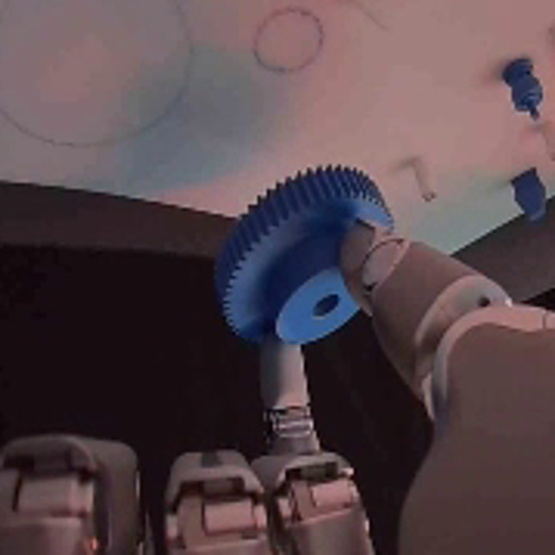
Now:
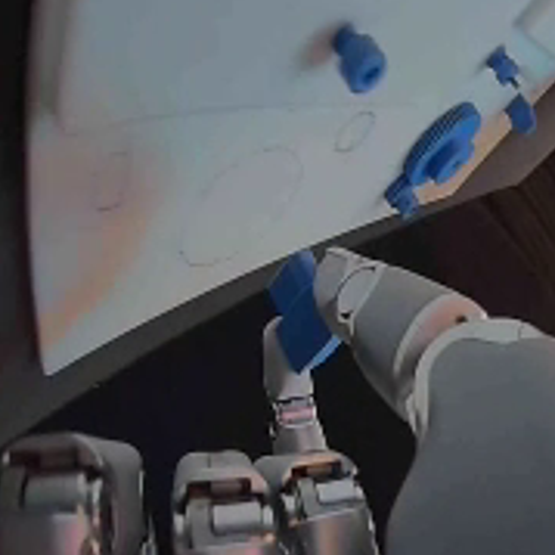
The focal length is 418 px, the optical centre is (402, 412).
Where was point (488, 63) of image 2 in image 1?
[505, 74]
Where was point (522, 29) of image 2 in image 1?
out of view
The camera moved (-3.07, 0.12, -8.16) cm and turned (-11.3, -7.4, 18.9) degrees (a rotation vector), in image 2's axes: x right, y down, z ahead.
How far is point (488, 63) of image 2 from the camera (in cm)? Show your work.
Match in image 1: (505, 74)
Lens distortion: too large to triangulate
Depth by eye ≈ 20.3 cm
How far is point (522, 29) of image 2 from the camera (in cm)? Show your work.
Match in image 1: out of view, so can't triangulate
Depth by eye ≈ 18.4 cm
